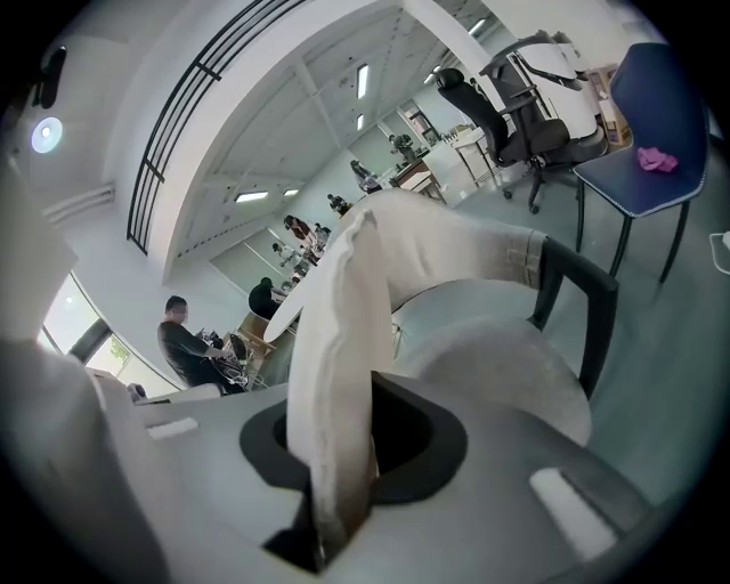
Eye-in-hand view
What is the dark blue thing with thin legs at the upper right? A chair
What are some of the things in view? Chairs, people, tables, ceiling lights, windows and a crumpled purple item
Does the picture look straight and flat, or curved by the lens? Curved, like a fisheye view with dark corners
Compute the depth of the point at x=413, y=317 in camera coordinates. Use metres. 0.47m
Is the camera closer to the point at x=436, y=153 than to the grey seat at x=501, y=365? no
